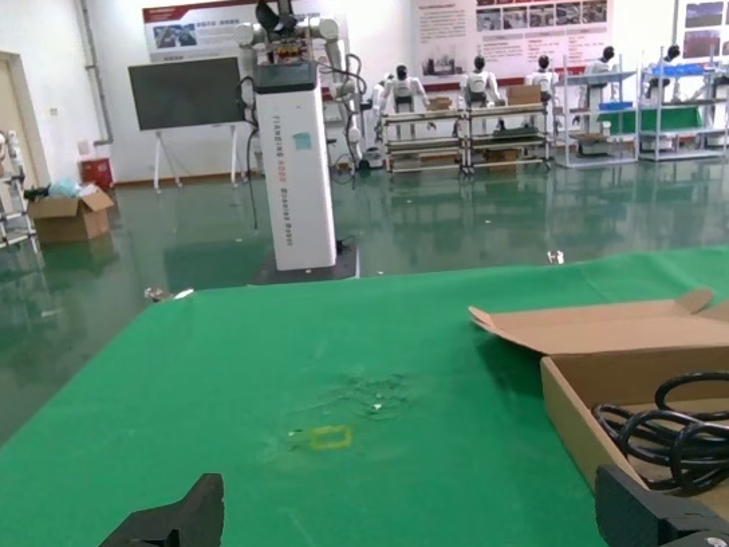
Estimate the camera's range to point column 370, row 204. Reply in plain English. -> From the viewpoint of this photo, point column 370, row 204 is 473.7 centimetres away.
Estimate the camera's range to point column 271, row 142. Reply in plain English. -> From the viewpoint of this photo, point column 271, row 142 is 271.4 centimetres away.
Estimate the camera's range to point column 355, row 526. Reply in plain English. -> From the viewpoint of this photo, point column 355, row 526 is 39.8 centimetres away.
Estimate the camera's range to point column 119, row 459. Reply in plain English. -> From the viewpoint of this photo, point column 119, row 459 is 50.0 centimetres away.
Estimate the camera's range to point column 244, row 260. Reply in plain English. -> From the viewpoint of this photo, point column 244, row 260 is 371.1 centimetres away.
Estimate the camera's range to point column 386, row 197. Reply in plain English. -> From the viewpoint of this photo, point column 386, row 197 is 492.8 centimetres away.
